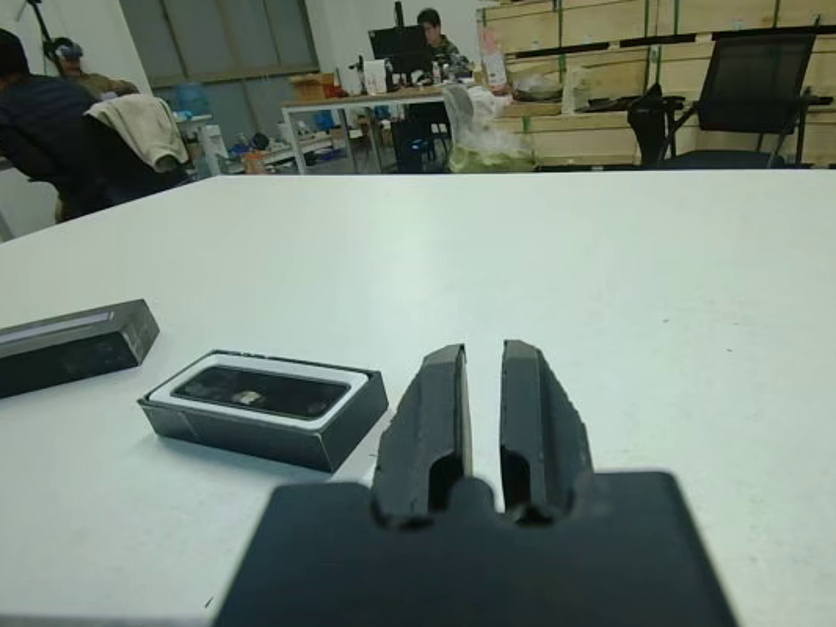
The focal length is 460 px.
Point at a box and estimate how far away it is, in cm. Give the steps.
Position in the image: (251, 403)
Opposite edges: (155, 388), (373, 425)
Size in the image = √((373 - 155)² + (425 - 388)²) = 221 px
Real size ≈ 11.0 cm
Distance = focal length × real size / size in the image = 460 × 11.0 / 221 = 22.9 cm
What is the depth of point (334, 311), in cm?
34.0
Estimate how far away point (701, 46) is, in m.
2.317
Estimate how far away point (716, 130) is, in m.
2.171
